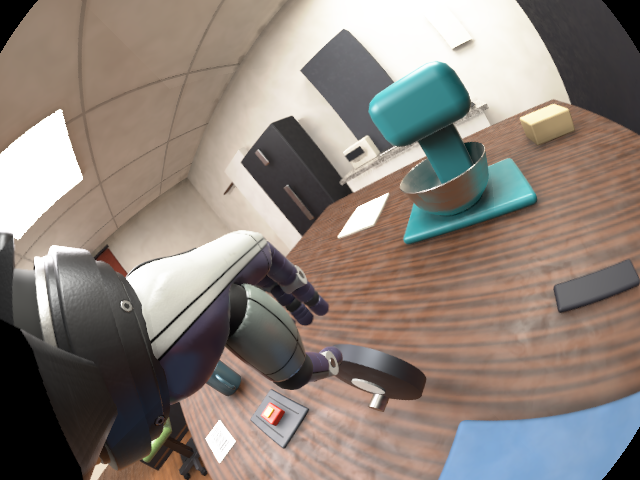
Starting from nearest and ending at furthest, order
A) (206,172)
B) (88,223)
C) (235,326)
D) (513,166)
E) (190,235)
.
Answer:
(235,326) → (513,166) → (88,223) → (206,172) → (190,235)

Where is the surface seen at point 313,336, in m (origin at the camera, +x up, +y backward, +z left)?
(-0.249, -0.539, 0.017)

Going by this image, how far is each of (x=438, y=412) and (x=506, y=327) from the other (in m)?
0.156

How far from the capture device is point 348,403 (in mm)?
310

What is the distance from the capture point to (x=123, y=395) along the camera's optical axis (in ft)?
0.077

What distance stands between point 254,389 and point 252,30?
119.70 inches

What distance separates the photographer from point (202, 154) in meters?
3.682

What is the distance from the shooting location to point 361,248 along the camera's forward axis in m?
0.769

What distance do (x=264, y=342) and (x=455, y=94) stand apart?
548 millimetres

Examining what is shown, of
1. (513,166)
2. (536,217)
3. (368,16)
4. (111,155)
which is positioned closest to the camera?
(536,217)

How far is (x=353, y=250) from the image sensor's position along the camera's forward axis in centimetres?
79.8

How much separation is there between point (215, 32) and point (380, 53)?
162.3cm

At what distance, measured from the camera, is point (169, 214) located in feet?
13.251

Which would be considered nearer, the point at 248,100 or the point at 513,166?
the point at 513,166

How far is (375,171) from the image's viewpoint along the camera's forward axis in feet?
6.575

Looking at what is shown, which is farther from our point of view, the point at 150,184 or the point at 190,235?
the point at 190,235

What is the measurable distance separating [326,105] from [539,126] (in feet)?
7.159

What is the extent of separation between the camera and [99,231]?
255.2 cm

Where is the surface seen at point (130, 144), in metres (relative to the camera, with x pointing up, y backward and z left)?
(1.163, -1.847, 2.308)

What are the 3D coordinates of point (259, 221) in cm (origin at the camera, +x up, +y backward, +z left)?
(35.2, -413.4, 115.1)

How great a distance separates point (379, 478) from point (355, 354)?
0.212 m

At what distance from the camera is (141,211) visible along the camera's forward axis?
3.609m

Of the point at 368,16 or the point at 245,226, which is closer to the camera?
the point at 368,16
